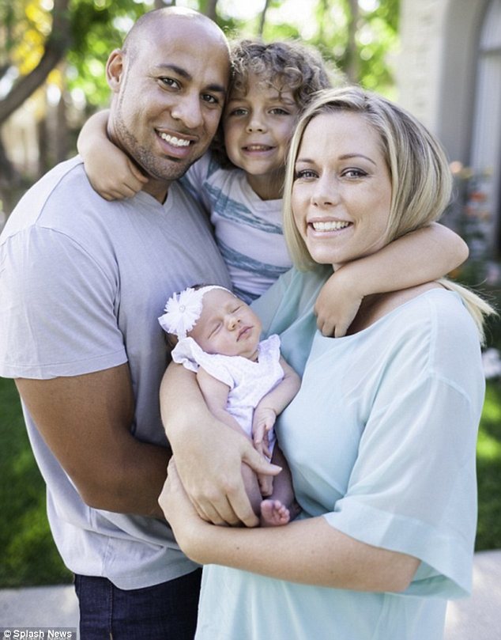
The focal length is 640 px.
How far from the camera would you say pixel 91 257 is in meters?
1.65

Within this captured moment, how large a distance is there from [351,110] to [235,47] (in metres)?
0.90

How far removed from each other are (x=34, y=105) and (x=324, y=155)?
17.0 metres

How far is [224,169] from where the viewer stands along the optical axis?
255cm

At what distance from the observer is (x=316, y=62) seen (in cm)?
246

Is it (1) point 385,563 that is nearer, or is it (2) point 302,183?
(1) point 385,563

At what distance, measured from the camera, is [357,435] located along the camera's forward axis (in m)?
1.41

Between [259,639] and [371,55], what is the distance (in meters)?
14.7

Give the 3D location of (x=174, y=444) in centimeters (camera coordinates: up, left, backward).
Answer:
(-30, 18, -153)

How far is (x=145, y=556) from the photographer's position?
188 cm

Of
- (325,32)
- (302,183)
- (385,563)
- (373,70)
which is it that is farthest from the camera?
(373,70)

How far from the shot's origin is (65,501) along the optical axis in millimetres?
1906

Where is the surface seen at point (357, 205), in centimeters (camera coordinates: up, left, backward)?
(29, -27, -160)

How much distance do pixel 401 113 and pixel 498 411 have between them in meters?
3.87

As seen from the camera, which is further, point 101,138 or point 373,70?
point 373,70

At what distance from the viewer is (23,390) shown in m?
1.65

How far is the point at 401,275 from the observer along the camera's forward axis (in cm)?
162

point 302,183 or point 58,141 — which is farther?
point 58,141

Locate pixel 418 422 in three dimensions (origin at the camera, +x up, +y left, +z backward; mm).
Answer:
(-199, -328, -1248)

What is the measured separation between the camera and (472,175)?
6.96 meters

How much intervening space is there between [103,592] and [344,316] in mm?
1077

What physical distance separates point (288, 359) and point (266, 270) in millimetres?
580

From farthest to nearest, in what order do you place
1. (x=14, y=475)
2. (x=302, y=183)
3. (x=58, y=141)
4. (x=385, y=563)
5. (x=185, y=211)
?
(x=58, y=141) > (x=14, y=475) > (x=185, y=211) > (x=302, y=183) > (x=385, y=563)
